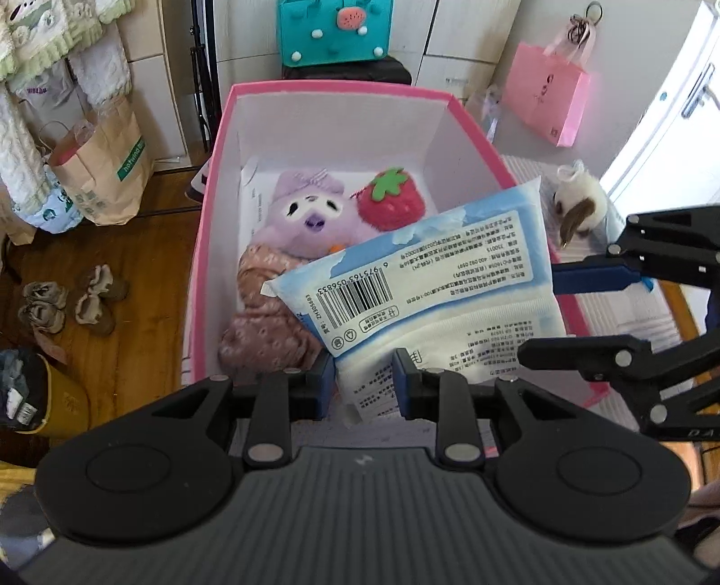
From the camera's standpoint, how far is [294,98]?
25.8cm

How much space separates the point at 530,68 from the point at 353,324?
43.89 inches

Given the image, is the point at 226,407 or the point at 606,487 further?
the point at 226,407

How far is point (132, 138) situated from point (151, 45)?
316 millimetres

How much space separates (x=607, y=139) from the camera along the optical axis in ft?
2.320

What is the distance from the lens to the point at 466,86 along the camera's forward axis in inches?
44.68

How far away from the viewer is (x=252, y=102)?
0.251 m

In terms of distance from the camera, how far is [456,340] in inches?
6.32

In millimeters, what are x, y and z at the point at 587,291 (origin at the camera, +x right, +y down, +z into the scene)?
(112, 7, 140)

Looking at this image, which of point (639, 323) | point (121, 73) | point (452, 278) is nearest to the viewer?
point (452, 278)

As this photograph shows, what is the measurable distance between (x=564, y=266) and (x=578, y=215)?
23.2cm

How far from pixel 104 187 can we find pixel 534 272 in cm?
101.9

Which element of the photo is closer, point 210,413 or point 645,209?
point 210,413

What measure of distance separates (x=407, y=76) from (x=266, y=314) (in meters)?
0.901

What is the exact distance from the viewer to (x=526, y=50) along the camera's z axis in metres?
0.813

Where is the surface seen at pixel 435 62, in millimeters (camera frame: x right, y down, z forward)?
(263, -773, 1011)

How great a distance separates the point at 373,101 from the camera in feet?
0.903

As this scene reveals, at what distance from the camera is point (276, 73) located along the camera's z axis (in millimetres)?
885

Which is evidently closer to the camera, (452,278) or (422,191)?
(452,278)

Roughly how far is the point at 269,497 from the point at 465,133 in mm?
293

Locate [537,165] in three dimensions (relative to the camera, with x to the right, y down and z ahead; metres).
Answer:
(0.261, -0.168, 0.434)

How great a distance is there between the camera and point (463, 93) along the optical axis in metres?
1.161

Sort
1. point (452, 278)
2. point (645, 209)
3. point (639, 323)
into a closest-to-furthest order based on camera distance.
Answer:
point (452, 278) → point (639, 323) → point (645, 209)
